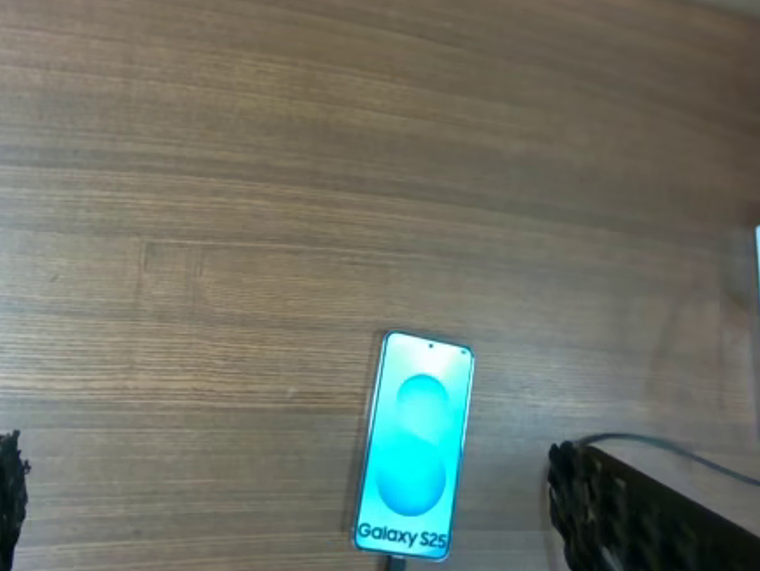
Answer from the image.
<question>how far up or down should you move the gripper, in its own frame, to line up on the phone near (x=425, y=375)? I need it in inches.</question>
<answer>It's 6.8 in down in the gripper's frame.</answer>
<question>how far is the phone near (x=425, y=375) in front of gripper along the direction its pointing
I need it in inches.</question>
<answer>10.1 in from the fingertips.</answer>
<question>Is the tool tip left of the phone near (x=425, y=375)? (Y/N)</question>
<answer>Y.</answer>
